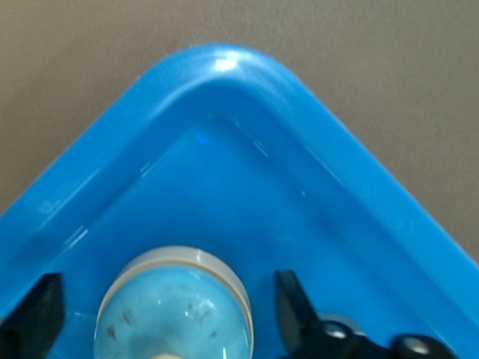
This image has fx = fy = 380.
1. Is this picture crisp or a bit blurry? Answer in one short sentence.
The picture is a bit blurry.
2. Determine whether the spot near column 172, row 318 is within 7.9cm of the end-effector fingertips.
Yep
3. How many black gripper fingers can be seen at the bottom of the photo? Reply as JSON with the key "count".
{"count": 2}
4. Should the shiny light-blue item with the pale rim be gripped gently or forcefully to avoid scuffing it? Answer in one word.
Gently
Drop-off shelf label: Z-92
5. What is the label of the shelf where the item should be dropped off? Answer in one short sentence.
The drop-off shelf label is Z-92.
